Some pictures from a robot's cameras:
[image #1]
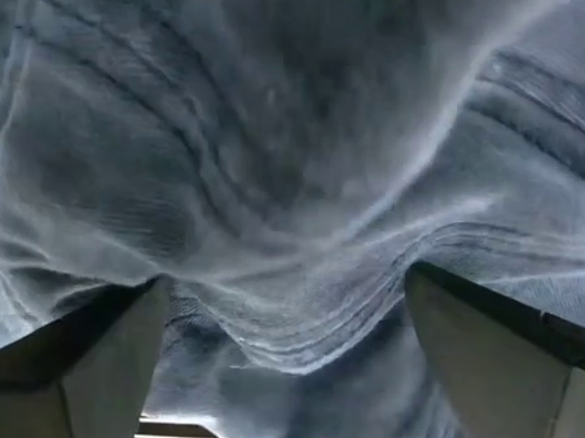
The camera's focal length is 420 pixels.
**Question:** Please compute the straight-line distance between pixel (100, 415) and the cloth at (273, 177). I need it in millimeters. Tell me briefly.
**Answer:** Around 52 mm.

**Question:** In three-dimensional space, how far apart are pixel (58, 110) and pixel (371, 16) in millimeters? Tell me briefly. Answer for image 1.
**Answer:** Roughly 59 mm.

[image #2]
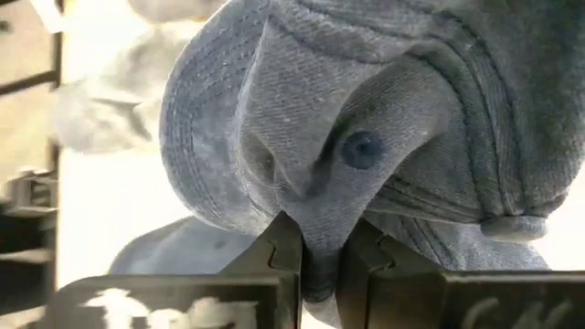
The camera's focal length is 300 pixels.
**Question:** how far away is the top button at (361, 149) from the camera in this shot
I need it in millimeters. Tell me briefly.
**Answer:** I'd estimate 82 mm.

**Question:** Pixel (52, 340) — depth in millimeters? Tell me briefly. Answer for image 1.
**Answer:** I'd estimate 62 mm.

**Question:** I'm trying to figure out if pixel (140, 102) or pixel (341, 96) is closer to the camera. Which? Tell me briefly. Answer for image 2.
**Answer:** Closer: pixel (341, 96)

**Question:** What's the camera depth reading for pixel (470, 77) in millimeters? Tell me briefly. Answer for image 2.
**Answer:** Maybe 85 mm.

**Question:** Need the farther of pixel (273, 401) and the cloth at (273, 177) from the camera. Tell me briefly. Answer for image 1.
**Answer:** pixel (273, 401)

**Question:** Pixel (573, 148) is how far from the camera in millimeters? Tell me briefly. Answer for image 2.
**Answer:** About 85 mm from the camera.

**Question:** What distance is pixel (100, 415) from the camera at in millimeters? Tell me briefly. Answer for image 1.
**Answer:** It's roughly 67 mm from the lens.

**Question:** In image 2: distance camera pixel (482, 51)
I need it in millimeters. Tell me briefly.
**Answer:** The depth is 83 mm.

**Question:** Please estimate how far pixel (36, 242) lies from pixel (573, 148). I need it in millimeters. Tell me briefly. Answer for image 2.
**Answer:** That's roughly 556 mm.

